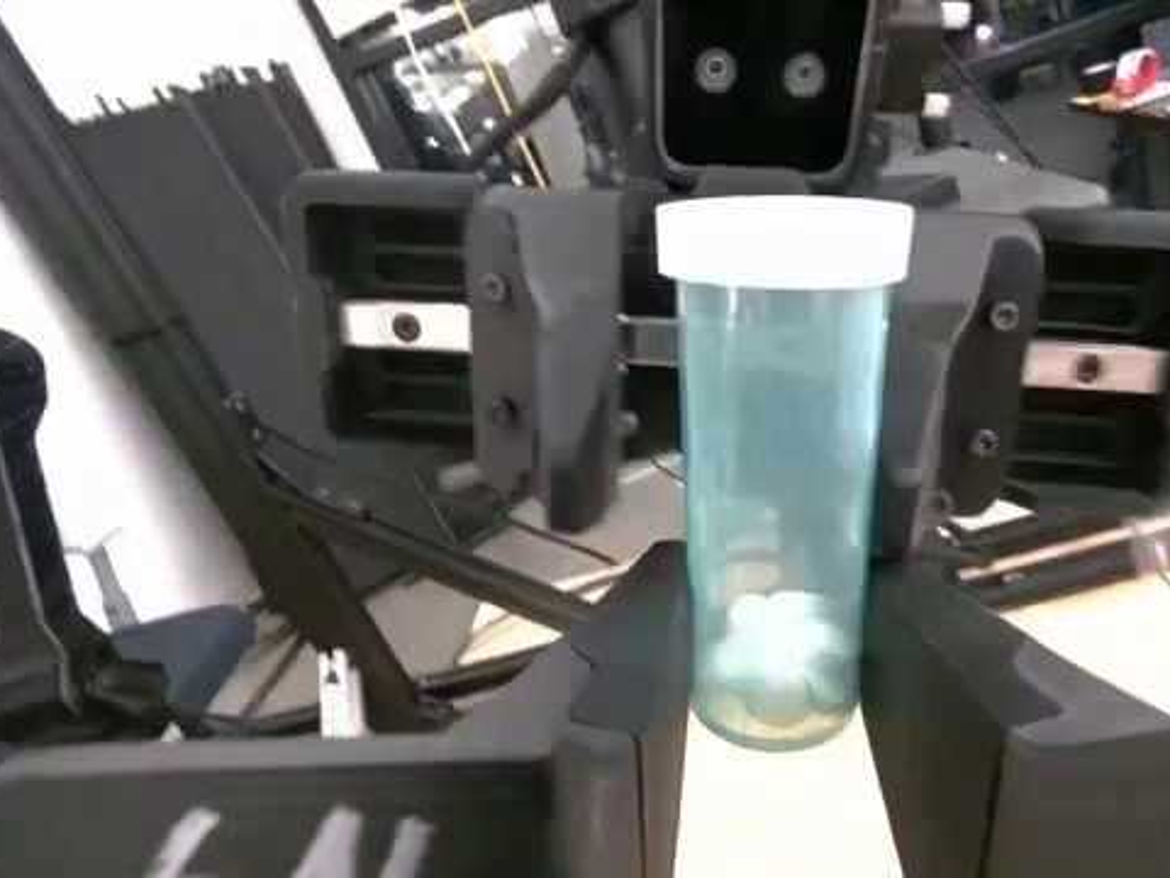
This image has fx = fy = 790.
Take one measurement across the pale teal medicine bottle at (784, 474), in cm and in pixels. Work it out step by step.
Physical size ≈ 6.3 cm
Opposite edges: (784, 198), (784, 749)
Size in pixels = 749 − 198 = 551 px
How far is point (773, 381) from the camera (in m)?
0.084
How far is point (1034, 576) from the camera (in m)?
0.525
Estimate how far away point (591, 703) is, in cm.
6.3
